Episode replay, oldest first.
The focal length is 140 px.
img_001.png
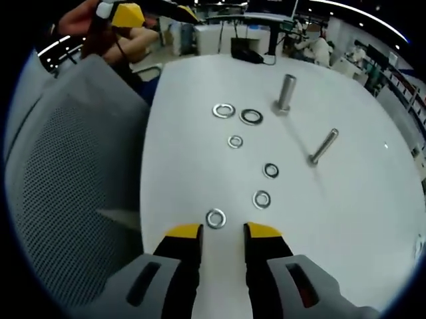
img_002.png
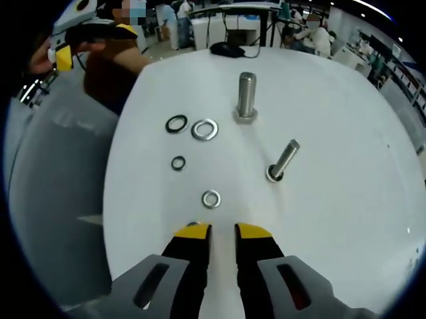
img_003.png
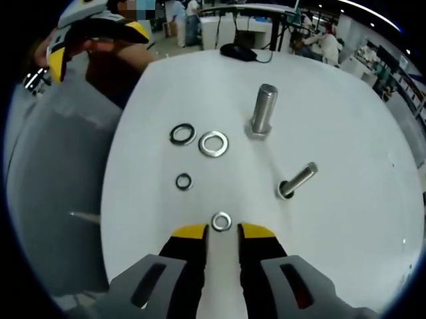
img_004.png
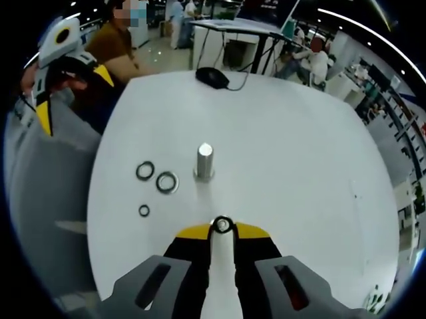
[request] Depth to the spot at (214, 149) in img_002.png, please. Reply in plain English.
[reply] That's 6.6 inches.
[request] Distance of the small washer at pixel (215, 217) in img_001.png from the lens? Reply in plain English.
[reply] About 5.1 inches.
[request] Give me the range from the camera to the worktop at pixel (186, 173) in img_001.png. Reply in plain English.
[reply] It's 6.2 inches away.
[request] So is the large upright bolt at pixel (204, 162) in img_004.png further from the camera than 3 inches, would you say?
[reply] yep
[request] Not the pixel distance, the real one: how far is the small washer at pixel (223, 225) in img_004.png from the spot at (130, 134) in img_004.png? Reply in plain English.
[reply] Around 9.7 inches.
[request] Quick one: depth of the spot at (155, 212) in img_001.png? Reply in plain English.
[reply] The depth is 5.2 inches.
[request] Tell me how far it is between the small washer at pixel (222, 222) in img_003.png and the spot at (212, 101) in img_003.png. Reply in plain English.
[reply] Straight line: 6.9 inches.
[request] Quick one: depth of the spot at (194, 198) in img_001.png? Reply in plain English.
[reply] 5.5 inches, roughly.
